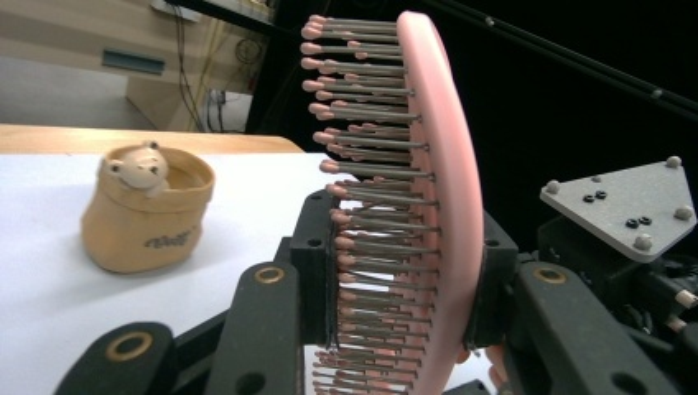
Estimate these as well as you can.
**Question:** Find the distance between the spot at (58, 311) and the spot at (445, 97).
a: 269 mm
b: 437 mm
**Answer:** a

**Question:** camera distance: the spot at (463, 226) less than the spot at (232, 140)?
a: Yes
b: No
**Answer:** a

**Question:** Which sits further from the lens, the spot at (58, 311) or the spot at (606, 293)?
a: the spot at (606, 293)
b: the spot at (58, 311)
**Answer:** b

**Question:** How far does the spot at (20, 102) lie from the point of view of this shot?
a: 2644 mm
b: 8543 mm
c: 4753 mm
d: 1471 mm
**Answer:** d

